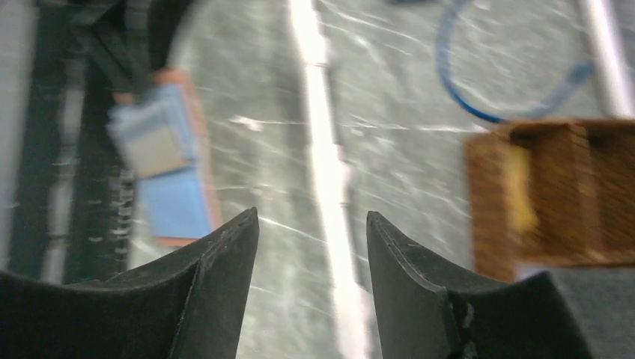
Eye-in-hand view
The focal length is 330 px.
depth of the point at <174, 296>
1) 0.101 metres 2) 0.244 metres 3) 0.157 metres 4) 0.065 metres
4
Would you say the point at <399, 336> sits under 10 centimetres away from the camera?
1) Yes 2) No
1
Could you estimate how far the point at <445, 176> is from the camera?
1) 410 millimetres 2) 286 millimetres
1
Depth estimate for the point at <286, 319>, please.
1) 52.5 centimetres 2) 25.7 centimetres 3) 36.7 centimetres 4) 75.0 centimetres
3
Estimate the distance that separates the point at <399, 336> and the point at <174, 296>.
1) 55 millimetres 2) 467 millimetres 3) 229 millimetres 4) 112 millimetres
1
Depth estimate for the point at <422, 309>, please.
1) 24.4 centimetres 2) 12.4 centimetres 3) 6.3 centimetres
3
